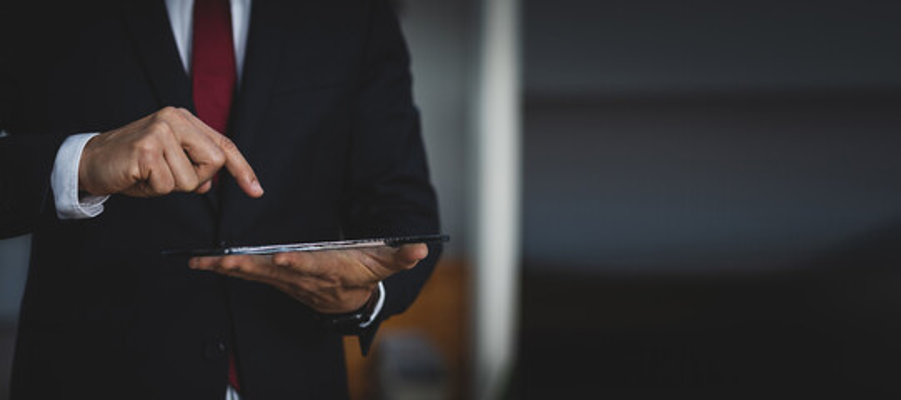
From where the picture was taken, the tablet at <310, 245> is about 84.5cm away.
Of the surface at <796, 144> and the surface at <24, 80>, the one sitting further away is the surface at <24, 80>.
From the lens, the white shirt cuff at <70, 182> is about 89.7cm away.
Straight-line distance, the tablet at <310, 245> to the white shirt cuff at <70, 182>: 22.8cm.
